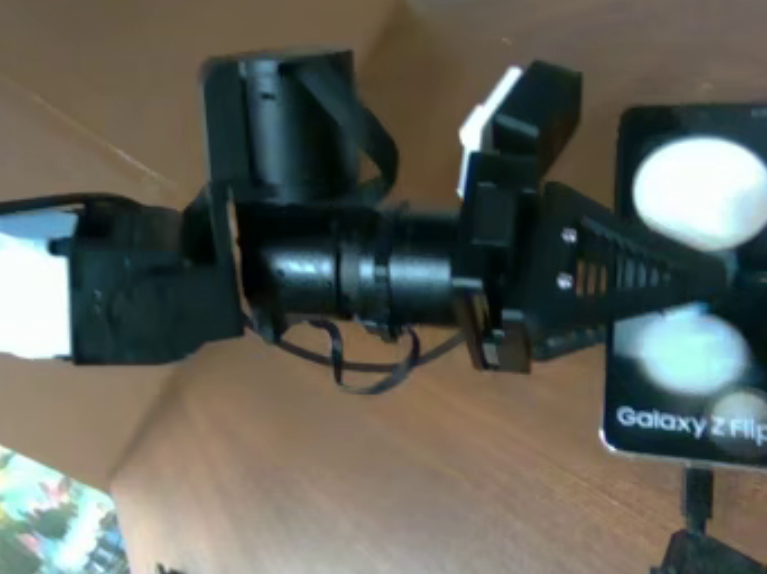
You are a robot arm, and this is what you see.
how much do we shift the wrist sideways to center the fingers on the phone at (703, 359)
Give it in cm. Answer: 15 cm right
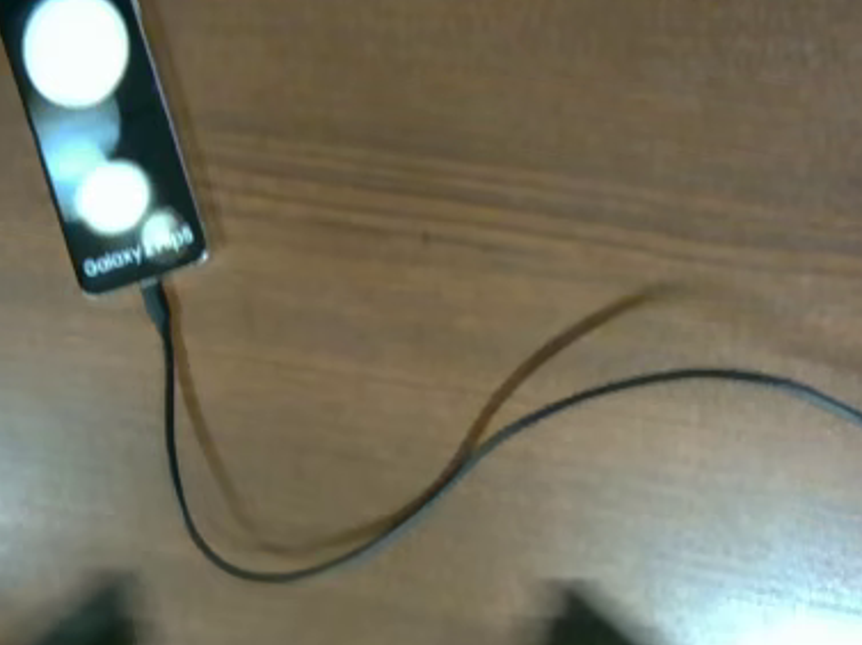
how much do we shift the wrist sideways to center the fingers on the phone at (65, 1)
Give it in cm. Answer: 14 cm left
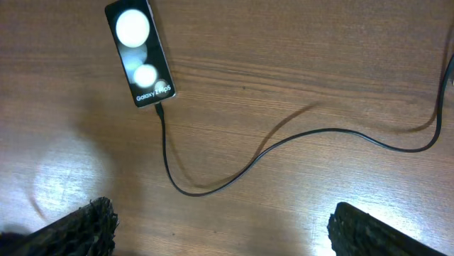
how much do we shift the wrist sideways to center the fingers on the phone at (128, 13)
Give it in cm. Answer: 15 cm left
